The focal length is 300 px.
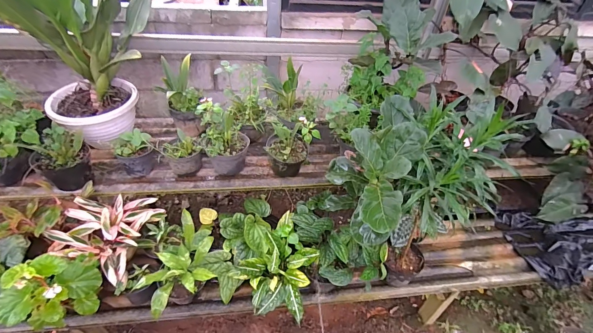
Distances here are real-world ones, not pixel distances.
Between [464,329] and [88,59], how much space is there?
219.5cm

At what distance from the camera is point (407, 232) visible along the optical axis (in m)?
1.361

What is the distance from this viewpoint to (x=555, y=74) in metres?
1.496

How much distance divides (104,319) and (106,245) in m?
0.272

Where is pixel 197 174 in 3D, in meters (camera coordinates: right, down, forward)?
(-0.423, 0.035, 1.299)

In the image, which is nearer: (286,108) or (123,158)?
(123,158)

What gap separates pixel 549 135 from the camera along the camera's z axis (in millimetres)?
1484

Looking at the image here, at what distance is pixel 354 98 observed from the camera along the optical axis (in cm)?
143.6

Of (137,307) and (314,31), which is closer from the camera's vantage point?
(137,307)

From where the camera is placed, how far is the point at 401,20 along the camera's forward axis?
48.54 inches

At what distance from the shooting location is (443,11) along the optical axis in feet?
4.848

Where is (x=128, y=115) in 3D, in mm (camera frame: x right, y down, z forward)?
(-705, -215, 1276)

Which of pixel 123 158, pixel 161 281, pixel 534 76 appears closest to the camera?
pixel 161 281

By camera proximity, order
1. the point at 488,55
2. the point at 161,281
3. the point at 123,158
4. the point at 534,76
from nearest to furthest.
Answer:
the point at 161,281
the point at 123,158
the point at 534,76
the point at 488,55

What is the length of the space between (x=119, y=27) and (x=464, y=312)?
2.353m

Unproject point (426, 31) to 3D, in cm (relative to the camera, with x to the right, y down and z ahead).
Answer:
(65.7, -68.5, 153.7)

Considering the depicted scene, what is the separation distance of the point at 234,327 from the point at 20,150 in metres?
1.182

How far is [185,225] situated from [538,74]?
1.618m

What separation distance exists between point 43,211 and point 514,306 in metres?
2.358

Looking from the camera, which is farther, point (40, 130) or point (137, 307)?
point (137, 307)

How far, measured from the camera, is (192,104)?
53.18 inches

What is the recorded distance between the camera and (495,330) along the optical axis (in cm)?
161.6

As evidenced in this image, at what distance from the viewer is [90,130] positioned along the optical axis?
1146mm
